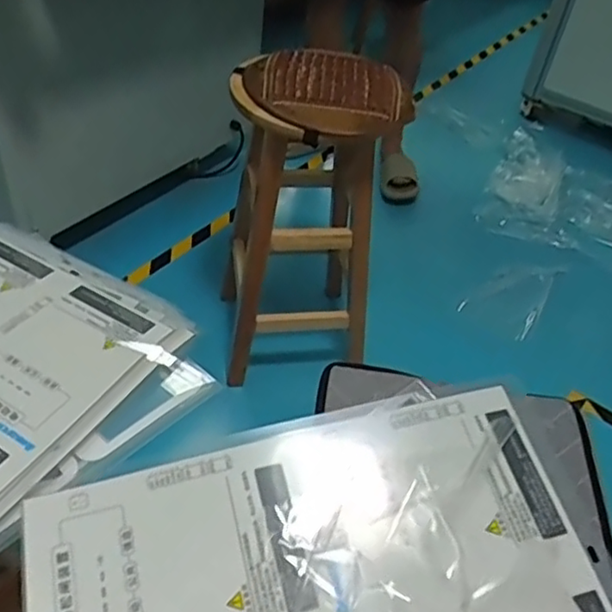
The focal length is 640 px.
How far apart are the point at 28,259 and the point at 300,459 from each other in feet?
1.346

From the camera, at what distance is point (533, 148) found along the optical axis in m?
2.036

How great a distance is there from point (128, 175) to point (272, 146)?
83.1 centimetres

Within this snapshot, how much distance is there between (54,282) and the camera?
2.225 ft

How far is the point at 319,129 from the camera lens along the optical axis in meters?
0.997

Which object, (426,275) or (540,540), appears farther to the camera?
(426,275)

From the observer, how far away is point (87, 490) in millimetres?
454

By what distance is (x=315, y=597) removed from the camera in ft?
1.383

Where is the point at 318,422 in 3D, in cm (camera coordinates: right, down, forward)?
(0.9, 8.8, 48.5)

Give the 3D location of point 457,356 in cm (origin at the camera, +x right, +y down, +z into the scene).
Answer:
(45.7, 15.2, 193.9)

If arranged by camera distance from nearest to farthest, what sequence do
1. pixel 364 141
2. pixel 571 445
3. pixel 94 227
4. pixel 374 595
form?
1. pixel 374 595
2. pixel 571 445
3. pixel 364 141
4. pixel 94 227

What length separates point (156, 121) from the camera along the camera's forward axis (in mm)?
1742

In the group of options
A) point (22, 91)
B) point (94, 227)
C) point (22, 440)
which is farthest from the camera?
point (94, 227)

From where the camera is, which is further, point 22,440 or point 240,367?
point 240,367

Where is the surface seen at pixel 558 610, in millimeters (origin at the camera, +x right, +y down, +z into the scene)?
(164, 198, 417)

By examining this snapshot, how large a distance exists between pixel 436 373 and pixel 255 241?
1.005m

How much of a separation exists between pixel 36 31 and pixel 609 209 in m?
1.655

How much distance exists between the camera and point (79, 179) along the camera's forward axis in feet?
5.388

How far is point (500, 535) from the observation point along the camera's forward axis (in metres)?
0.452

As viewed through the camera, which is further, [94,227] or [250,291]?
[94,227]

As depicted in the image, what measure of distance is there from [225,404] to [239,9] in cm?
100.2

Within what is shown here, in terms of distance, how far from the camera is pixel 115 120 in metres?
1.647

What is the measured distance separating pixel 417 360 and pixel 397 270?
30.7 cm
